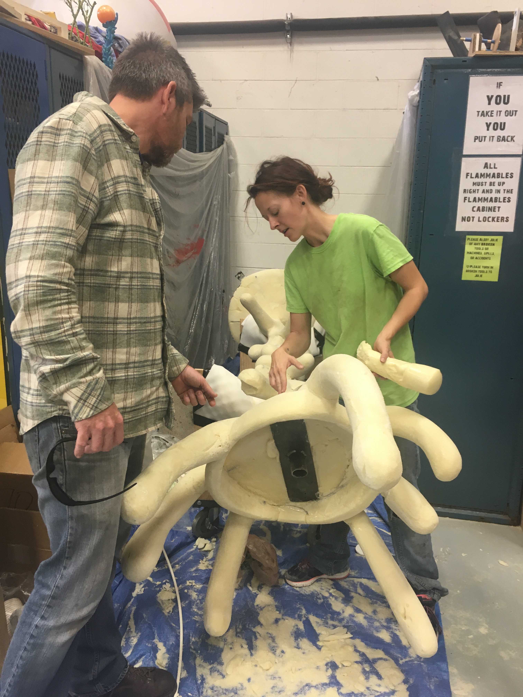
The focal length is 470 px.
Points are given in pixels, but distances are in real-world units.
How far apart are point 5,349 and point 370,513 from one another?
1553 millimetres

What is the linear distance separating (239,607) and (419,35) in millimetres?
3033

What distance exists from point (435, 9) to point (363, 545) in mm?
2853

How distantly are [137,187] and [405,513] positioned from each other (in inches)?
36.8

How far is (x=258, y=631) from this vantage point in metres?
1.41

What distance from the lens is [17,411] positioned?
163 centimetres

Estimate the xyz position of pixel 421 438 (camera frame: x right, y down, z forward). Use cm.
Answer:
(35, 20, 103)

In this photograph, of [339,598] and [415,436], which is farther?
[339,598]

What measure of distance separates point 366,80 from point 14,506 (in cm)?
284

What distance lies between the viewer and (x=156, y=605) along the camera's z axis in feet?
4.91

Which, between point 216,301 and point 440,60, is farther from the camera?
point 216,301

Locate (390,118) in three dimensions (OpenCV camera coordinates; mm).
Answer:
(771, -1378, 2830)

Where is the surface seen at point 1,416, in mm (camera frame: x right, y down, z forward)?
(-878, 229, 1599)

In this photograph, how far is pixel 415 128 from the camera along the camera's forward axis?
208 centimetres

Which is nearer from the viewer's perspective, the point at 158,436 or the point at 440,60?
the point at 440,60

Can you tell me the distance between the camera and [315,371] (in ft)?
3.38

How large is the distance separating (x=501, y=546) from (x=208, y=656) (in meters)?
1.24

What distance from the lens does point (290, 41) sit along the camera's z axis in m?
2.83

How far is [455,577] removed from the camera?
1.69 metres

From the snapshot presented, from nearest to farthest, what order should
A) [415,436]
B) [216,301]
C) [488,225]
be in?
[415,436] < [488,225] < [216,301]

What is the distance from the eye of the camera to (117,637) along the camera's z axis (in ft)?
3.82

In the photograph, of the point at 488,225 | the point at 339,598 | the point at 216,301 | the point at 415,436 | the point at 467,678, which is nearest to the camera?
the point at 415,436

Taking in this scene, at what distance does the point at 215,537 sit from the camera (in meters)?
1.81
